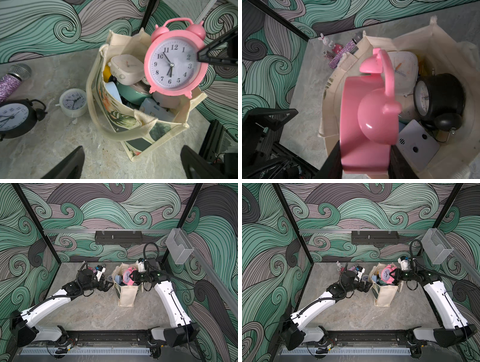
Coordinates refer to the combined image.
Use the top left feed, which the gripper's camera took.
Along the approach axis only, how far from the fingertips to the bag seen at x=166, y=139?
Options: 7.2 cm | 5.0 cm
7.2 cm
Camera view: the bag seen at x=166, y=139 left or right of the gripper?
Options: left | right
right
